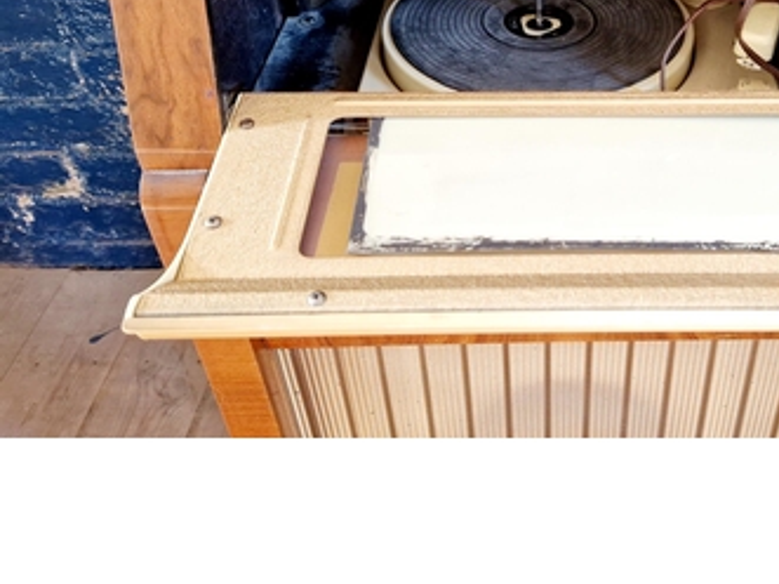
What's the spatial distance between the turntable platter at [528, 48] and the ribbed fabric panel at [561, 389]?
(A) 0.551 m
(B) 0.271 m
B
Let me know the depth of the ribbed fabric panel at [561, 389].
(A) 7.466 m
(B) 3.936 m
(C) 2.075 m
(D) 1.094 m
D
